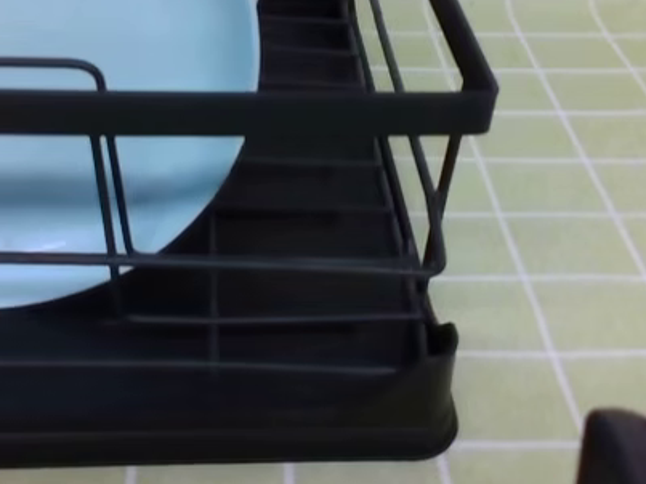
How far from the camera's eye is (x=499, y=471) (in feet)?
0.993

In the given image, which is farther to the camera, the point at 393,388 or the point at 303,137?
the point at 393,388

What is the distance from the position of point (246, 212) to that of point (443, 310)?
0.080 metres

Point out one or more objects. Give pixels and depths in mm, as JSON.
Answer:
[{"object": "plate", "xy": [0, 20], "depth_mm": 287}]

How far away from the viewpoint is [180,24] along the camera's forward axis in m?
0.295

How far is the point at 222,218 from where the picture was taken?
1.168 ft

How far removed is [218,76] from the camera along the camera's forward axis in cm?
29.8

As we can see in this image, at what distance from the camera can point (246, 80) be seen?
0.966 feet

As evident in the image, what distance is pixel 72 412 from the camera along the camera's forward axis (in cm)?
28.8

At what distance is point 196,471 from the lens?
29.1cm

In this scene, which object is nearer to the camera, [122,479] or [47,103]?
[47,103]

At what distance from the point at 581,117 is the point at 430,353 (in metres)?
0.196

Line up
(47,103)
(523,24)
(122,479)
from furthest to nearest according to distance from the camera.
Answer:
(523,24)
(122,479)
(47,103)

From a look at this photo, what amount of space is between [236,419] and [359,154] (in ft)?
0.450

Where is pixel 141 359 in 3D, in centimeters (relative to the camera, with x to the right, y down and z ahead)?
(-5.7, 3.7, 30.5)

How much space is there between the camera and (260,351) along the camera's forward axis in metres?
0.309

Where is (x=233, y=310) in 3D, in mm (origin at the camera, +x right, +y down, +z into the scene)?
(-30, 23, 323)

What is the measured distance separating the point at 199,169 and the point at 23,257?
0.064 metres
